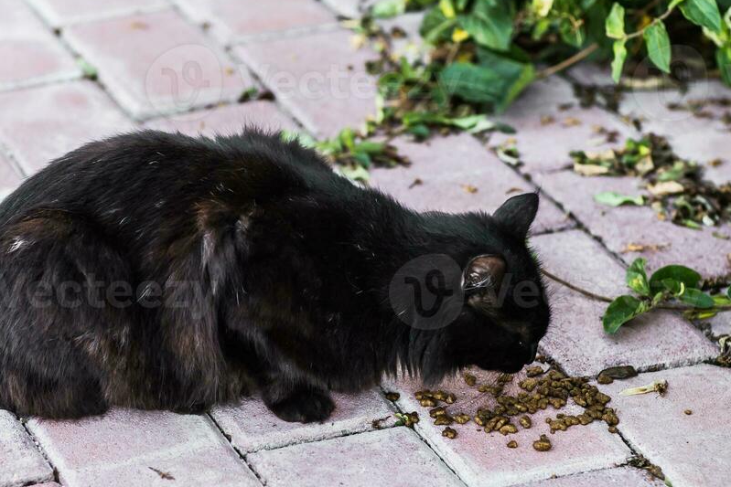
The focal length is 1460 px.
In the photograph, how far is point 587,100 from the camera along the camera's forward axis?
5.02 m

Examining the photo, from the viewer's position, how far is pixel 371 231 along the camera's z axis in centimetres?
339

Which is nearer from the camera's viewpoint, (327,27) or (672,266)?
(672,266)

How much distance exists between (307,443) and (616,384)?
0.81m

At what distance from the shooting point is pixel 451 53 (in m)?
5.11

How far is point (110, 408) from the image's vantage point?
3.50 meters

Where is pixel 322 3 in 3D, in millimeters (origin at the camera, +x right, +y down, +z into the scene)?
(-165, -908, 5557)

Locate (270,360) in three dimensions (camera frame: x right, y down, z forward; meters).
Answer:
(-0.22, 0.28, 3.43)

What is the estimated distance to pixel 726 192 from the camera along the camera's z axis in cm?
449

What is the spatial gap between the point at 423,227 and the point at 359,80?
170 cm

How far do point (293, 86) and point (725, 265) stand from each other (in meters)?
1.61

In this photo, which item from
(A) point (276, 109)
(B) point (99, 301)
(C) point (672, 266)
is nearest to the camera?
(B) point (99, 301)

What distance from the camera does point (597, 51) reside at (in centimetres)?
515

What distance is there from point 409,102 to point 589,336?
53.2 inches

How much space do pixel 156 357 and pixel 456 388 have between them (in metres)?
0.77

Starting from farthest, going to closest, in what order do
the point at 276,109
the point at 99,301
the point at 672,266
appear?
the point at 276,109, the point at 672,266, the point at 99,301

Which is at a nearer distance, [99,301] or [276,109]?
[99,301]

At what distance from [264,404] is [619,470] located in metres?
0.86

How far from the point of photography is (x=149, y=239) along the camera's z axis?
3333 millimetres

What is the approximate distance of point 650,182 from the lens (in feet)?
15.0

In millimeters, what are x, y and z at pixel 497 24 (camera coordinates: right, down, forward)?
(434, -727, 4933)

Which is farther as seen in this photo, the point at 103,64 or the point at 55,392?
the point at 103,64

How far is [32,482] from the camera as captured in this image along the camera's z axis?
3.24 m
